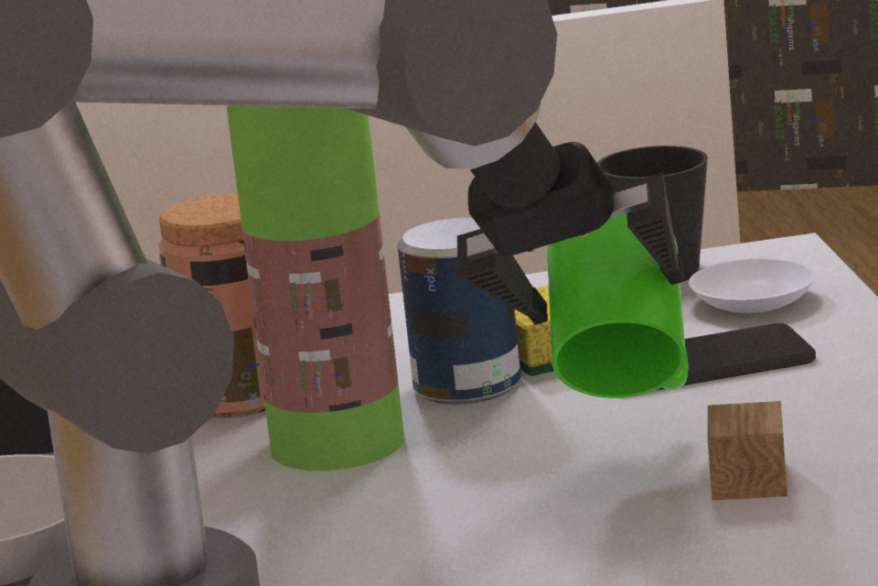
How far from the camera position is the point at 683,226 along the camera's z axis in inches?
79.94

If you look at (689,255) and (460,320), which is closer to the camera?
(460,320)

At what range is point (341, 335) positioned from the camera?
174.2 cm

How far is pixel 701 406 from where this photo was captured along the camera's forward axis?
180.9cm

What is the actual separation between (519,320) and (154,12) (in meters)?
0.533

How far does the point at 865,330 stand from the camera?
191.4 cm

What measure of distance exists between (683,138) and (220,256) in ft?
2.245

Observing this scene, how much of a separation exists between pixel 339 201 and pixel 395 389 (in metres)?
0.141

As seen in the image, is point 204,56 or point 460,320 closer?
point 204,56

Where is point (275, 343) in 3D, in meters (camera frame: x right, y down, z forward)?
(-0.103, 0.032, 1.753)

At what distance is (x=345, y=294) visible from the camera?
1735 mm

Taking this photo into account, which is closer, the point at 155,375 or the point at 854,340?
the point at 155,375

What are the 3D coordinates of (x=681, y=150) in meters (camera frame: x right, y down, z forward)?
(0.182, -0.107, 2.074)

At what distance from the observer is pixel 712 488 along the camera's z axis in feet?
5.448

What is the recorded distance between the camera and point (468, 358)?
1.842 m

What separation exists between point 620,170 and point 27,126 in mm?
755

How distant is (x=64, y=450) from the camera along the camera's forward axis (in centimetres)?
151.6
